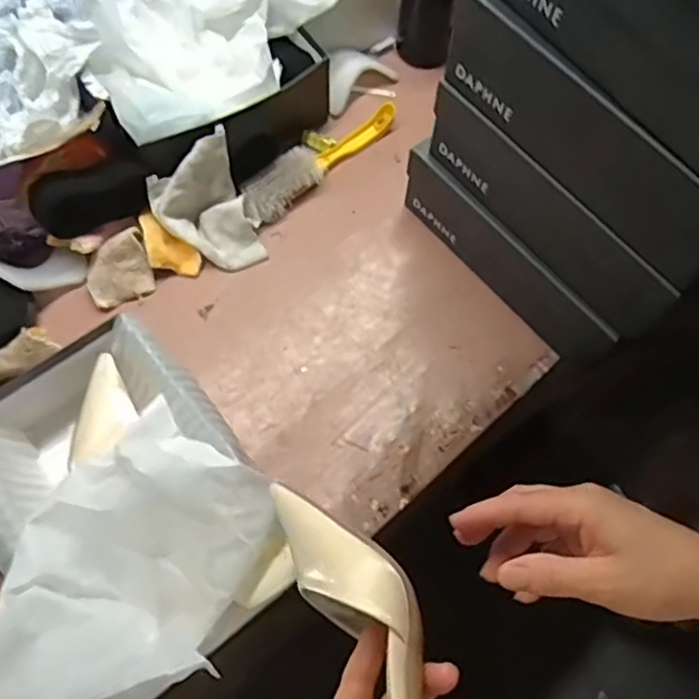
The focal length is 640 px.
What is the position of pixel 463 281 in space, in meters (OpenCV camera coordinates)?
(0.131, -0.078, 0.730)

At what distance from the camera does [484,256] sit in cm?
69.8

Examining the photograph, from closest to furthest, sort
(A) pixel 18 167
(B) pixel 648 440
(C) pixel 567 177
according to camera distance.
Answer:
(C) pixel 567 177 < (A) pixel 18 167 < (B) pixel 648 440

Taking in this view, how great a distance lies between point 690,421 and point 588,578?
745 millimetres

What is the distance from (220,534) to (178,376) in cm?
15.6

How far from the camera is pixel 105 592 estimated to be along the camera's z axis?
500 millimetres

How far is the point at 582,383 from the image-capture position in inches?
39.16

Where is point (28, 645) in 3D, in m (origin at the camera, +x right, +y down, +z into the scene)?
(-0.225, 0.207, 0.447)

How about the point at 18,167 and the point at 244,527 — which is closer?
the point at 244,527

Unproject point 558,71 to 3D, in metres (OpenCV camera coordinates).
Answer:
(0.159, -0.212, 0.487)

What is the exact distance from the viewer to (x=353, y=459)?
2.081ft

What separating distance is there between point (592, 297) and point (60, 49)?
1.860ft

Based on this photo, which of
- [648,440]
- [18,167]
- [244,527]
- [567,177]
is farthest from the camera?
[648,440]

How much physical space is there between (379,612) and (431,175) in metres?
0.48

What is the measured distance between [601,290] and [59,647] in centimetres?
52.3

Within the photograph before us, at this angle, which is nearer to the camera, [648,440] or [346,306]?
[346,306]

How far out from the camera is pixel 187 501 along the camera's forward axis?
48.6 cm

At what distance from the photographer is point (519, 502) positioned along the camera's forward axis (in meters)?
0.37

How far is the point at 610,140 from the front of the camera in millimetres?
482

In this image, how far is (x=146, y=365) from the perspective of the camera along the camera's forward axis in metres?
0.59

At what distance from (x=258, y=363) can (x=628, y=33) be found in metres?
0.45

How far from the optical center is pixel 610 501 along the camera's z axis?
0.35m

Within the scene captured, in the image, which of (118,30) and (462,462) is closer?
(118,30)
